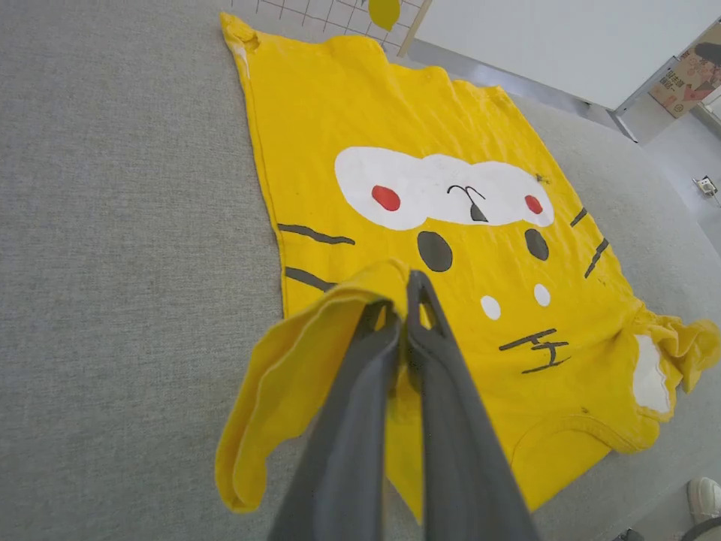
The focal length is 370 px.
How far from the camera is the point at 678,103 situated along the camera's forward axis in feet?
7.13

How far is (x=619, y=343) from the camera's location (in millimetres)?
290

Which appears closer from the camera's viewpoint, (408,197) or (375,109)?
(408,197)

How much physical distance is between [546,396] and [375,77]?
301 millimetres

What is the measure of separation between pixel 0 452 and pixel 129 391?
0.05 metres

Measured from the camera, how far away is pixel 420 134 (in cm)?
32.1

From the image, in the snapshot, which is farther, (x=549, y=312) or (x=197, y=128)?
(x=549, y=312)

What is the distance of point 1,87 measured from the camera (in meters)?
0.21

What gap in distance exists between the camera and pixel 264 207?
0.23 metres

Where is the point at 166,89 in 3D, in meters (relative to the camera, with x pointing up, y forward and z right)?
(0.120, 0.245, -0.128)

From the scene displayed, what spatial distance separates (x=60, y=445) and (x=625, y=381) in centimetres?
35.2

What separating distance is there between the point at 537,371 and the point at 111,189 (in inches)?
11.16

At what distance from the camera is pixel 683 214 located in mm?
540

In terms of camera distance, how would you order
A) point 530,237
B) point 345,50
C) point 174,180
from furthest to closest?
point 345,50, point 530,237, point 174,180

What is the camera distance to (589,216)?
36.8 cm

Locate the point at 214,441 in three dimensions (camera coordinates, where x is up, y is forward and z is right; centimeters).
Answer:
(-7.7, 17.2, -6.6)

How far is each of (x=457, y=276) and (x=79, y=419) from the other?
218 millimetres

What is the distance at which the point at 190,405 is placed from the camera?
17.4 cm

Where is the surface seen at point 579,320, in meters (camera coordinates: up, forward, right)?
(-0.041, 0.290, 0.181)

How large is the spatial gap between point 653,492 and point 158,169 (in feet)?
1.43

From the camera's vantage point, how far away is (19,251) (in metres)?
0.17

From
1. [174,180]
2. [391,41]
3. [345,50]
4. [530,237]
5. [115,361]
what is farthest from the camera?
[391,41]

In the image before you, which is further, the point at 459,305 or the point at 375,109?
the point at 375,109
